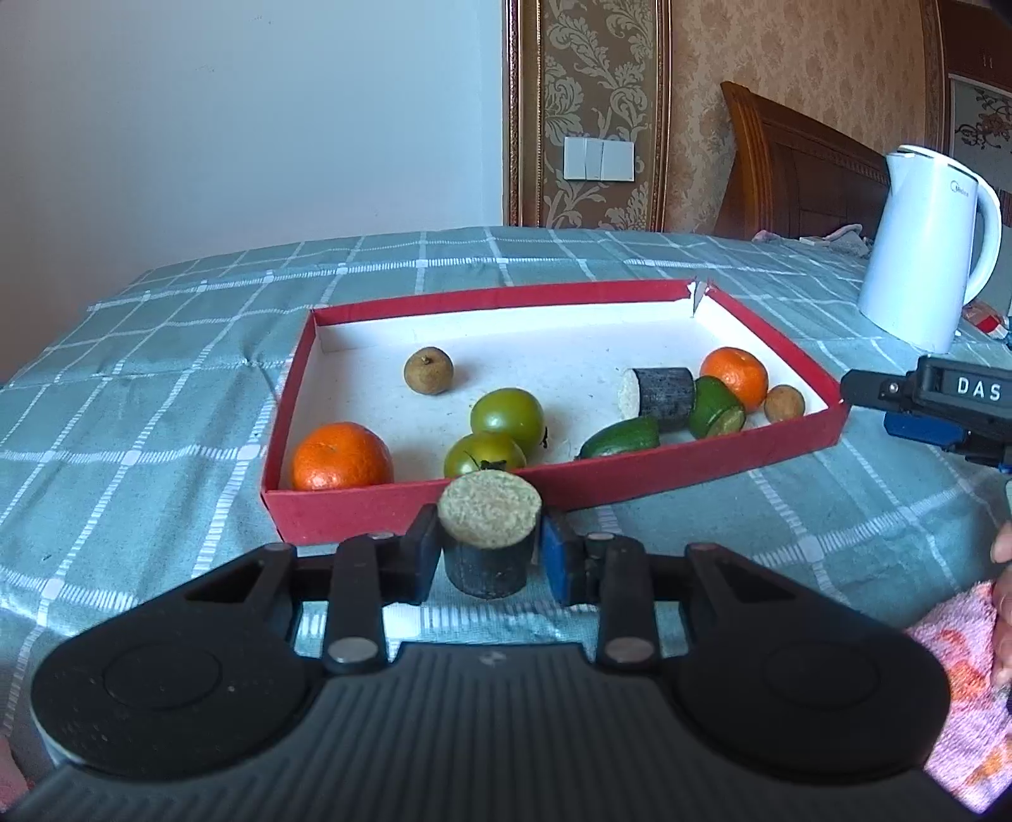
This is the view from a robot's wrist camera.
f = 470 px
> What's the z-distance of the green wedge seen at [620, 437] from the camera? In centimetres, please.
20.7 centimetres
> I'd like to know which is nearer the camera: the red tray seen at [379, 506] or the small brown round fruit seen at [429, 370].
the red tray
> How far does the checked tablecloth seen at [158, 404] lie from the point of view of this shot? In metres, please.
0.278 metres
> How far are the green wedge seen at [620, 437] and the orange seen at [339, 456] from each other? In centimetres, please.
12.2 centimetres
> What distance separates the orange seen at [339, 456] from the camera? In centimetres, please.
18.2 centimetres
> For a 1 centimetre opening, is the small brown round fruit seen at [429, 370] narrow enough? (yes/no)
no
